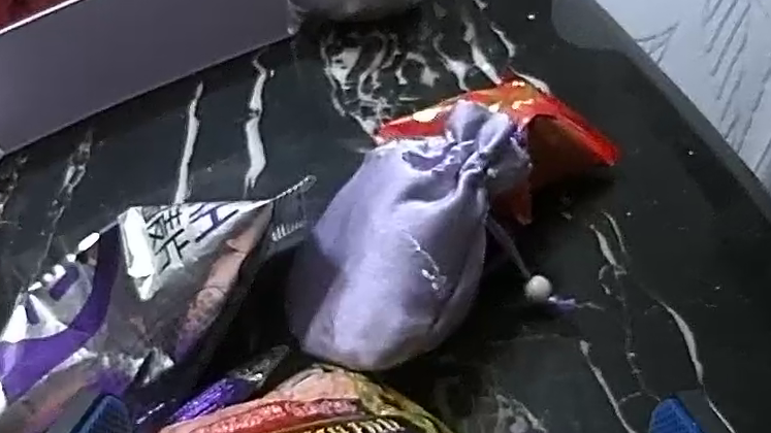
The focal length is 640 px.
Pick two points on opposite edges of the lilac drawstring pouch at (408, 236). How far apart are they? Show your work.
Actual size ≈ 4.2 cm
Opposite edges: (329, 202), (483, 268)
Apparent size = √((483 - 329)² + (268 - 202)²) = 168 px
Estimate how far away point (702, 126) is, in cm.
23.6
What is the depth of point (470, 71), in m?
0.277
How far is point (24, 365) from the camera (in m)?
0.124
